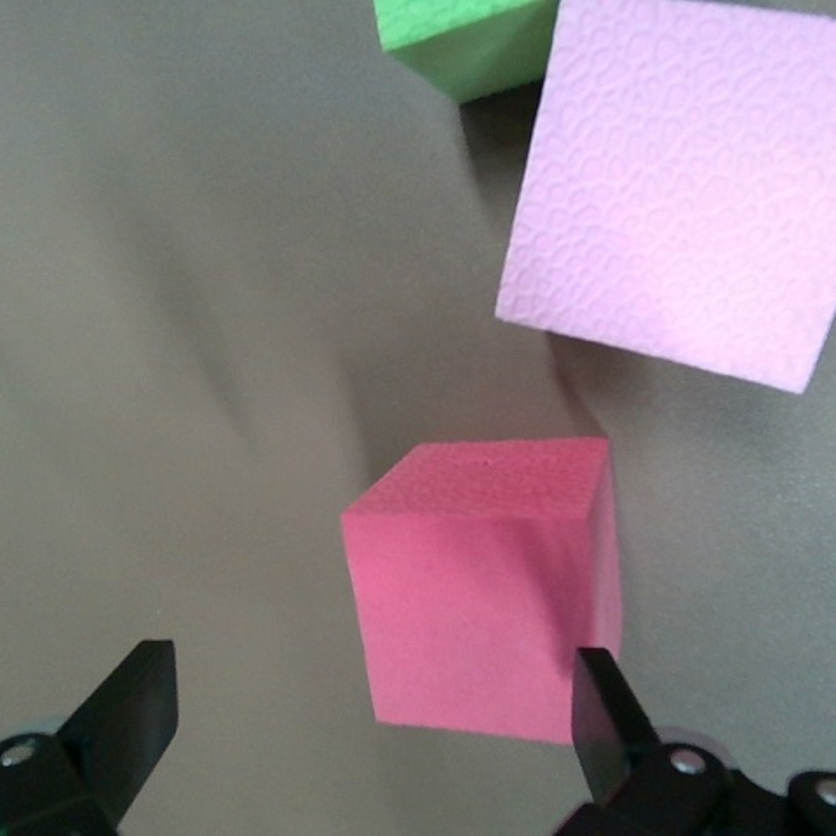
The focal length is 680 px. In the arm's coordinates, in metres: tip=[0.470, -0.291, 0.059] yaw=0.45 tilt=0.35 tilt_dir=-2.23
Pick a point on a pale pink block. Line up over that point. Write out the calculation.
Pale pink block: at (716, 143)
Spot straight below the gripper: (387, 661)
Gap right in the picture ≈ 0.067 m
Gap up in the picture ≈ 0.119 m
Picture right, in the arm's axes = (cos(yaw), sin(yaw)) = (cos(0.45), sin(0.45)) = (0.900, 0.435)
Picture up, in the arm's axes = (-sin(yaw), cos(yaw)) = (-0.435, 0.900)
Move = gap right × picture right + gap up × picture up = 0.067 × (0.900, 0.435) + 0.119 × (-0.435, 0.900) = (0.009, 0.136) m
New position = tip + move = (0.470, -0.291) + (0.009, 0.136) = (0.479, -0.155) m
Length of the move = √(0.009² + 0.136²) = 0.136 m
Already lined up (within 0.02 m)? 0.136 ≥ 0.02, so no
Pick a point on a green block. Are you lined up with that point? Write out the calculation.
Green block: at (476, 47)
Spot straight below the gripper: (387, 661)
Gap right in the picture ≈ 0.020 m
Gap up in the picture ≈ 0.144 m
Picture right, in the arm's axes = (cos(yaw), sin(yaw)) = (cos(0.45), sin(0.45)) = (0.900, 0.435)
Picture up, in the arm's axes = (-sin(yaw), cos(yaw)) = (-0.435, 0.900)
Move = gap right × picture right + gap up × picture up = 0.020 × (0.900, 0.435) + 0.144 × (-0.435, 0.900) = (-0.045, 0.138) m
New position = tip + move = (0.470, -0.291) + (-0.045, 0.138) = (0.425, -0.153) m
Length of the move = √((-0.045)² + 0.138²) = 0.145 m
Lined up (within 0.02 m)? 0.145 ≥ 0.02, so no
